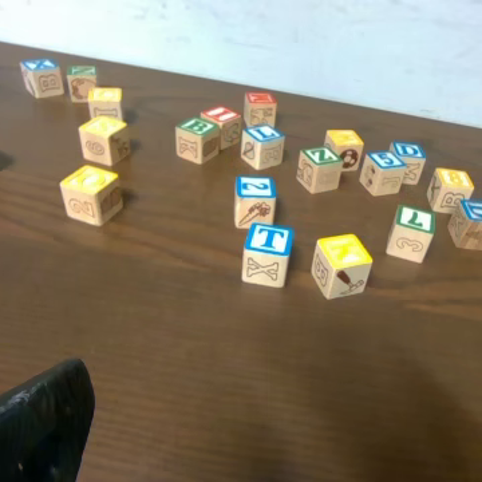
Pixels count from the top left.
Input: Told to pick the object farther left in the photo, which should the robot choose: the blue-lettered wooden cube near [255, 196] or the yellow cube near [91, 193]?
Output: The yellow cube
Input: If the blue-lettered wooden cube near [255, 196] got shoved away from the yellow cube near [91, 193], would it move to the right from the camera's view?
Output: Yes
